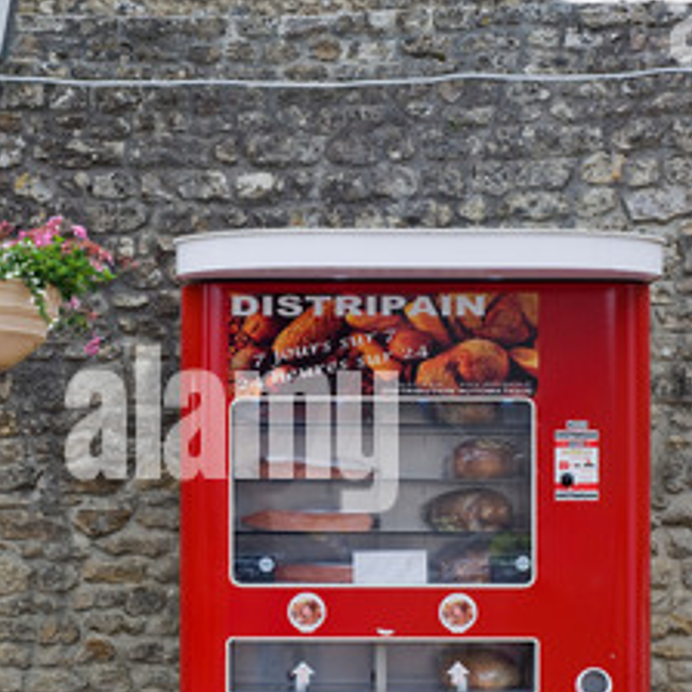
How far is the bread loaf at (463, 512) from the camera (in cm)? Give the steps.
Endpoints: (424, 512), (512, 512)
True size ≈ 25.9 cm
Apparent size = 512 − 424 = 88 px
Focal length ≈ 1620 px
Distance from the camera = focal length × true size / apparent size = 1620 × 25.9 / 88 = 476.8 cm
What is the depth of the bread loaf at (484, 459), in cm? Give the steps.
Endpoints: (452, 458), (516, 461)
True size ≈ 19.0 cm
Apparent size = √((516 − 452)² + (461 − 458)²) = 64 px
Distance from the camera = focal length × true size / apparent size = 1620 × 19.0 / 64 = 480.9 cm
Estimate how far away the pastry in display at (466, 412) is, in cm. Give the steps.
Endpoints: (434, 411), (497, 413)
True size ≈ 18.3 cm
Apparent size = √((497 − 434)² + (413 − 411)²) = 63 px
Distance from the camera = focal length × true size / apparent size = 1620 × 18.3 / 63 = 470.6 cm
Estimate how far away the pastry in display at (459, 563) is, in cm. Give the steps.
Endpoints: (434, 563), (491, 563)
True size ≈ 16.5 cm
Apparent size = 491 − 434 = 57 px
Distance from the camera = focal length × true size / apparent size = 1620 × 16.5 / 57 = 468.9 cm
